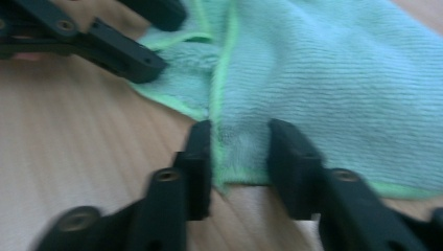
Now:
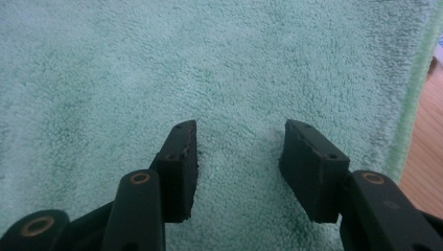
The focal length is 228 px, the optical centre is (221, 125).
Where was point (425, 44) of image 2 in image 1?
out of view
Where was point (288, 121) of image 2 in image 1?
moved
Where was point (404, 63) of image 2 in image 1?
out of view
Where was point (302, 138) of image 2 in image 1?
on the gripper
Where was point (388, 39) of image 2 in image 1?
out of view
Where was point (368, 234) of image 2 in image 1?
on the gripper
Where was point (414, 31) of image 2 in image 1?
out of view
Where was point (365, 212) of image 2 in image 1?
on the gripper
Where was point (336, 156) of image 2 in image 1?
on the gripper
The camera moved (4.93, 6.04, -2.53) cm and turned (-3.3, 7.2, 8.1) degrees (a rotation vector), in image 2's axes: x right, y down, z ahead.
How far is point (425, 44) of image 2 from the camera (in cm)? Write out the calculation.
Match in image 1: out of view, so can't triangulate
Estimated depth ~ 10.9 cm
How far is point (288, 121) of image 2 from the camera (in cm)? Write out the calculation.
Match in image 1: it moved, so can't triangulate
Estimated depth ~ 9.0 cm
